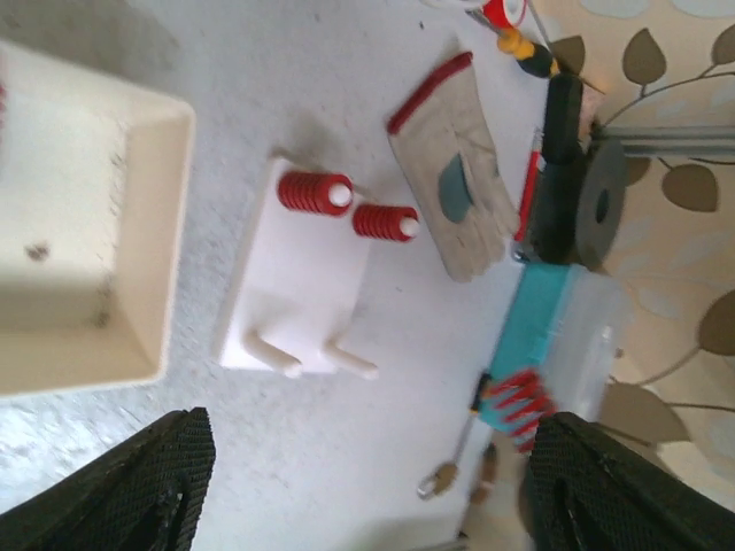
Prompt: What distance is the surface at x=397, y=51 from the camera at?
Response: 16.1 in from the camera.

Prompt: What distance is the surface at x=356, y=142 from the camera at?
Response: 15.6 in from the camera.

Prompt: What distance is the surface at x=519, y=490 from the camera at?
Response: 29.4 in from the camera.

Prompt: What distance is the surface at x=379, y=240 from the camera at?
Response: 17.4 in from the camera.

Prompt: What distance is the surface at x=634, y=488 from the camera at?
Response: 2.4 in from the camera.

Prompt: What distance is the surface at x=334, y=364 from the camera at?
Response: 16.5 in from the camera.

